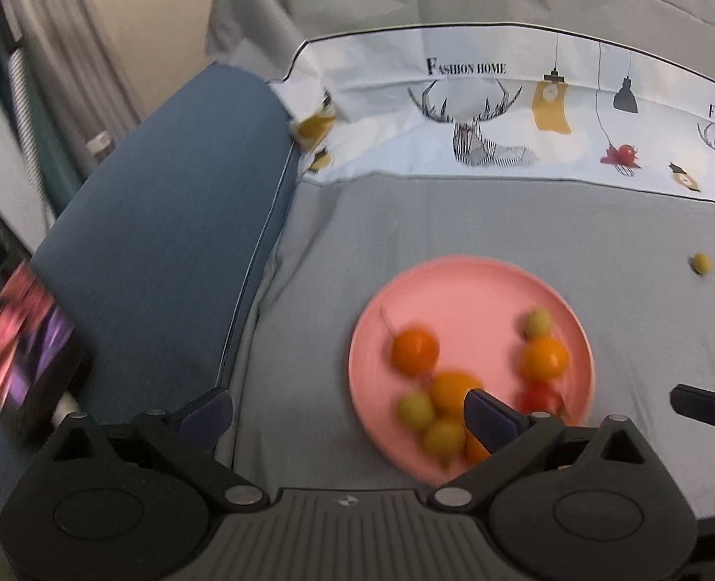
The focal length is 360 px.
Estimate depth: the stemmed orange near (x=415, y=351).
about 26.9 centimetres

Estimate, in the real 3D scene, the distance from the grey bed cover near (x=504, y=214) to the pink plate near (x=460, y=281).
about 13.0 centimetres

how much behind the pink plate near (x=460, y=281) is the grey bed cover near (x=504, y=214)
about 6.7 centimetres

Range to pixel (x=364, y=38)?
about 43.8 centimetres

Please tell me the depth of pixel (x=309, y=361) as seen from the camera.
about 29.7 centimetres

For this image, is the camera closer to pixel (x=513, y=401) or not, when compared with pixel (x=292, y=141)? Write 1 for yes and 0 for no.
1

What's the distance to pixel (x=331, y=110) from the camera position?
about 48.6 centimetres

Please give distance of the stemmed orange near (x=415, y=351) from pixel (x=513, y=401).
about 9.0 centimetres

